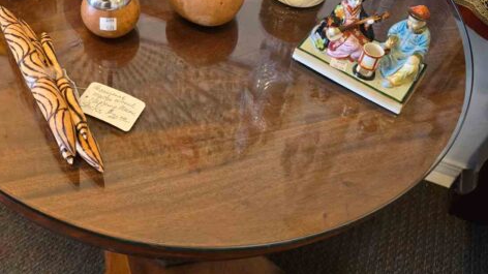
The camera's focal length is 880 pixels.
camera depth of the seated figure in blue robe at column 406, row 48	1.25 m
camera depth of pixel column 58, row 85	1.23 m
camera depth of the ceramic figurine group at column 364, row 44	1.26 m
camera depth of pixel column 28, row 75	1.23 m
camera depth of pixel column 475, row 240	1.85 m
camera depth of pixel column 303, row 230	1.12 m
